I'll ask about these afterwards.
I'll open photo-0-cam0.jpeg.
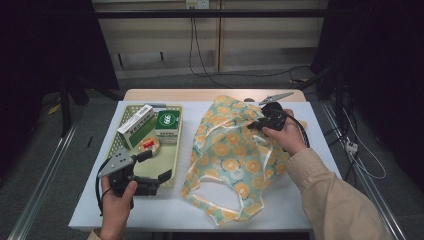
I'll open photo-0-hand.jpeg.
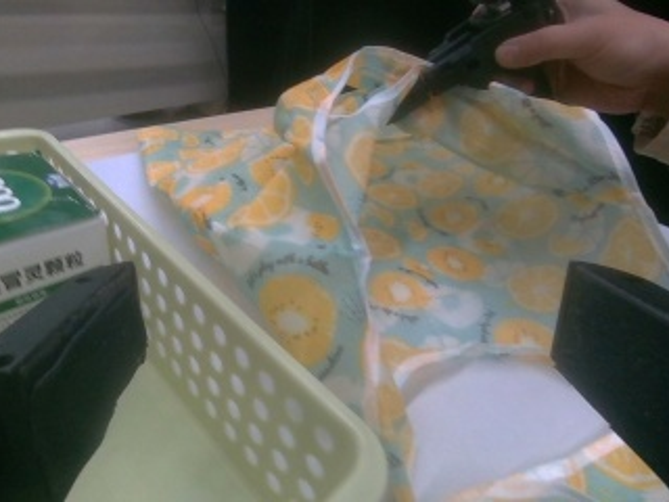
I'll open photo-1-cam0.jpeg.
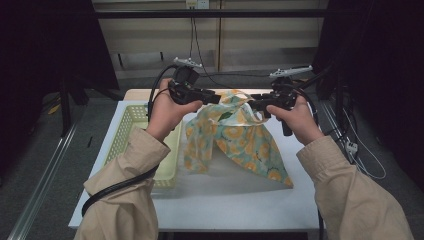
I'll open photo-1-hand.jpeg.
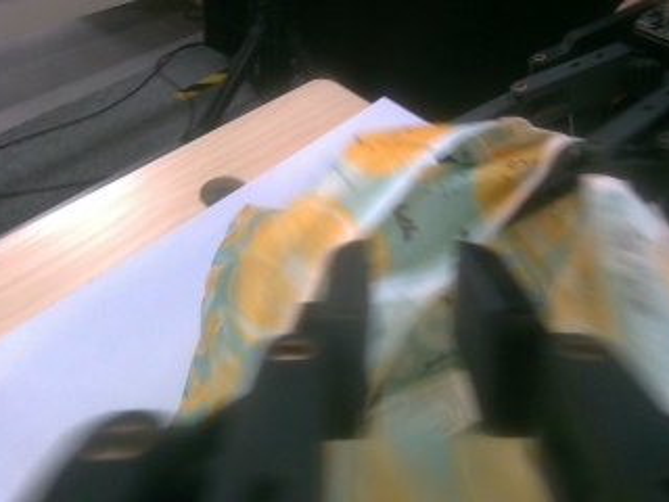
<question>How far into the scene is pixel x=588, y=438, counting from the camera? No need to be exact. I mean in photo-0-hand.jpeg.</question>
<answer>Around 27 cm</answer>
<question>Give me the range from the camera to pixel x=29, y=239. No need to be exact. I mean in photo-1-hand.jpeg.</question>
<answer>Around 42 cm</answer>
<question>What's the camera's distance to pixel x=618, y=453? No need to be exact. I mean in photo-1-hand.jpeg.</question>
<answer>Around 5 cm</answer>
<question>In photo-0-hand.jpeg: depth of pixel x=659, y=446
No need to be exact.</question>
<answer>Around 7 cm</answer>
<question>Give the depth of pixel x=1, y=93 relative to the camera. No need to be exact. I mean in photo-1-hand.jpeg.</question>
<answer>Around 148 cm</answer>
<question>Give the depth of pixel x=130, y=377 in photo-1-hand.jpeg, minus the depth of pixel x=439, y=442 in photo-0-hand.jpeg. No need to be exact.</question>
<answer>9 cm</answer>
